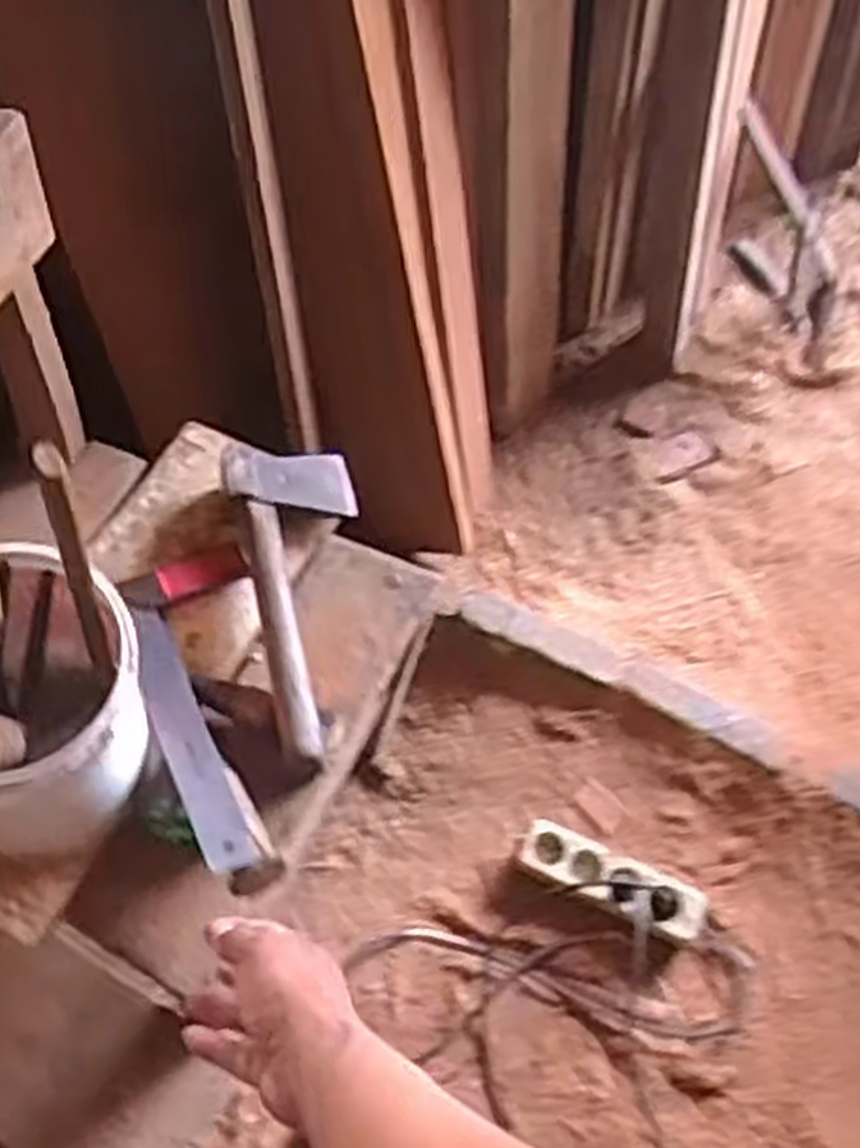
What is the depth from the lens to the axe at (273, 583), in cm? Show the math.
Edge pixels: (245, 445), (314, 769)
Physical span parallel to the image plane ~ 28.7 cm
Span in the image = sqrt((314 - 245)**2 + (769 - 445)**2) = 331 px
Focal length ~ 1160 px
Distance = focal length * physical span / span in the image = 1160 * 28.7 / 331 = 100.6 cm
